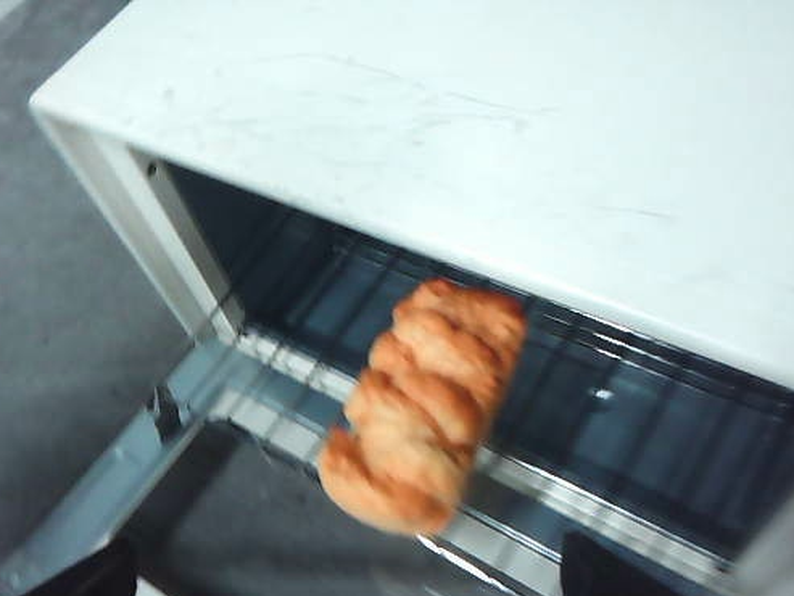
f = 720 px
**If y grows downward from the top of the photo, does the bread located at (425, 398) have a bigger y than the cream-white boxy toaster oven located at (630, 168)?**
Yes

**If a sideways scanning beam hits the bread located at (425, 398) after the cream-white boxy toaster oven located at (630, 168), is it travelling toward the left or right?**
Left

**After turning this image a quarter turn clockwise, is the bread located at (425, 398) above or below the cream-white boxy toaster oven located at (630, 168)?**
Above

